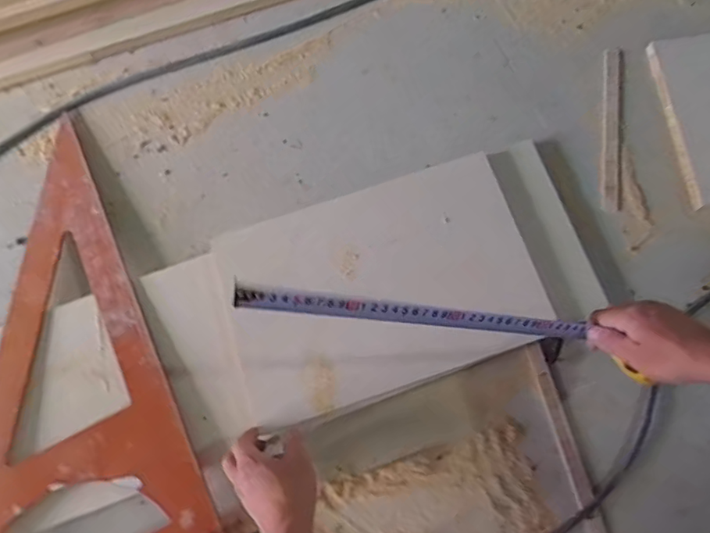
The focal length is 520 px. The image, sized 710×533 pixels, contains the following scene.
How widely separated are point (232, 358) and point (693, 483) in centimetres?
56.1

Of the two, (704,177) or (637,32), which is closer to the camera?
(637,32)

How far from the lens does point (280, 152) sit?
740 mm

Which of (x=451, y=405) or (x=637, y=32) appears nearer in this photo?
(x=451, y=405)

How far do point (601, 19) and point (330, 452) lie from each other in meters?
0.732

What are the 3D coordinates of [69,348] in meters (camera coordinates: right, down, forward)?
(-0.360, 0.103, 0.677)

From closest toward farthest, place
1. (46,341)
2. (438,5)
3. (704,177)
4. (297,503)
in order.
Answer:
(297,503) < (46,341) < (438,5) < (704,177)

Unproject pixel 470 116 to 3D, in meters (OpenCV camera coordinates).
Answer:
(0.165, -0.213, 0.730)

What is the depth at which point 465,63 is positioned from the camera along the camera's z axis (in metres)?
0.752

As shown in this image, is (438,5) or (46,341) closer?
(46,341)

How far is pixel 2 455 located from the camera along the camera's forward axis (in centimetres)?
63.2

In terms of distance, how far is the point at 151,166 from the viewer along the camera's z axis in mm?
751

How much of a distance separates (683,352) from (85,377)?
2.164ft

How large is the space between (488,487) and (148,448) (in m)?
0.392

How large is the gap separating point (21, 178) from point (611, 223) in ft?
2.683

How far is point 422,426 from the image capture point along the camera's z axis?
2.006ft

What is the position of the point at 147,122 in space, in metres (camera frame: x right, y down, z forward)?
(-0.301, -0.209, 0.772)

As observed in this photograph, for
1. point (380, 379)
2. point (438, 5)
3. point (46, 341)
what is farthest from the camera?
point (438, 5)

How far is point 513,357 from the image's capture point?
2.011 feet

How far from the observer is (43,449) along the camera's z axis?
62.7 cm

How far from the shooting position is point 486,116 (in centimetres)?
72.3

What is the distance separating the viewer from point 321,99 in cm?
76.1

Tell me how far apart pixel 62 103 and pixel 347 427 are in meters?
0.631
